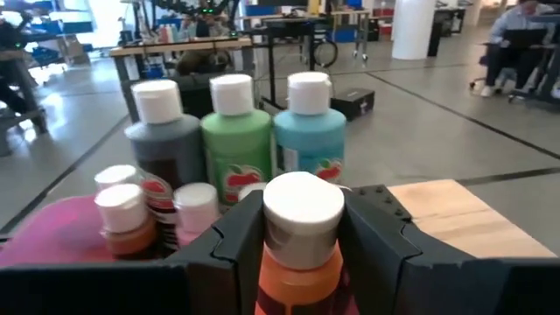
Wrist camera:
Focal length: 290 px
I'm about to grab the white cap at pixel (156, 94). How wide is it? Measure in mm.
28
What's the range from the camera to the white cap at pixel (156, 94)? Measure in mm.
178
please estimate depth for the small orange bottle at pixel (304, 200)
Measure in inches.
3.5
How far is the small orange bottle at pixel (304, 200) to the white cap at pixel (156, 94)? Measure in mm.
133
